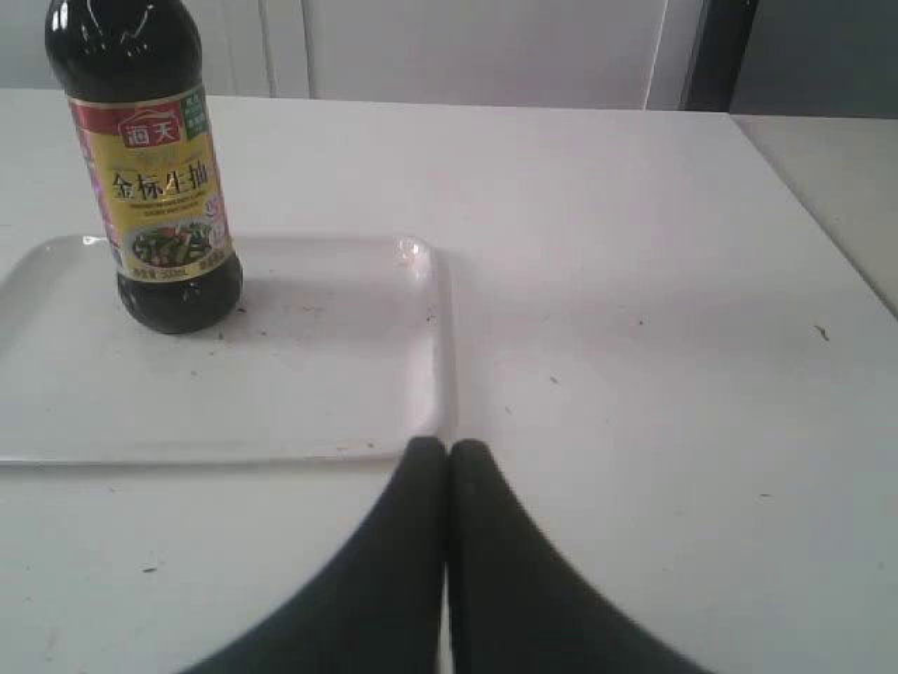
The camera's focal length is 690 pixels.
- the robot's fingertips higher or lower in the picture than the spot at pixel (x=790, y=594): higher
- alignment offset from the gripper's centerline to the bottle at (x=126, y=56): left by 5 inches, up by 3 inches
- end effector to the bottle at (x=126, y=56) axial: 9 inches
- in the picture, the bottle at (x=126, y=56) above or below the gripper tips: above
